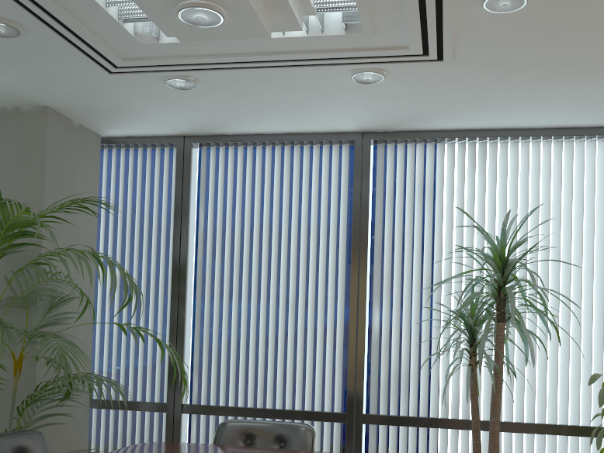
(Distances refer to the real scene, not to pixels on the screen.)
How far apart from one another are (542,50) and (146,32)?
219cm

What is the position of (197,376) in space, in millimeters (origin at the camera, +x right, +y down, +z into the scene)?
(-881, 1264, 5690)

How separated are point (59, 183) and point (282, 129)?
70.1 inches

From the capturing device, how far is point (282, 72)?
4389 millimetres

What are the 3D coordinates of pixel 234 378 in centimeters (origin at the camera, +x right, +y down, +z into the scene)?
(-56, 126, 562)

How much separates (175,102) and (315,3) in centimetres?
184

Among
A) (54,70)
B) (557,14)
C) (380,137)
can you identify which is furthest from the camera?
(380,137)

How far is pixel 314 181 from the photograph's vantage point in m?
5.76

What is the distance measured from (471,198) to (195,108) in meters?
2.24

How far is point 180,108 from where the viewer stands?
5.19 metres

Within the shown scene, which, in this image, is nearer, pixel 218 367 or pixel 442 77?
pixel 442 77

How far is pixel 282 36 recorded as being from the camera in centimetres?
385

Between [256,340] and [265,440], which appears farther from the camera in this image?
[256,340]

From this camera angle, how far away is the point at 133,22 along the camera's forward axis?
3.80 m

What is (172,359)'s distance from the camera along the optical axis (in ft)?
15.4

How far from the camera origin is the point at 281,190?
5842 millimetres

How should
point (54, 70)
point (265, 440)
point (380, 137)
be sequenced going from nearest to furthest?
point (265, 440), point (54, 70), point (380, 137)

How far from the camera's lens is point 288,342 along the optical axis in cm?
561

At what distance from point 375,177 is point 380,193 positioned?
0.52ft

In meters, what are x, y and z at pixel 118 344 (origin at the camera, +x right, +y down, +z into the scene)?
(-1.60, 1.03, 5.95)

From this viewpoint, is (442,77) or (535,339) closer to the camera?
(442,77)

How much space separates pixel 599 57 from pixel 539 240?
1.75m

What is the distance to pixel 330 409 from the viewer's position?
542 centimetres
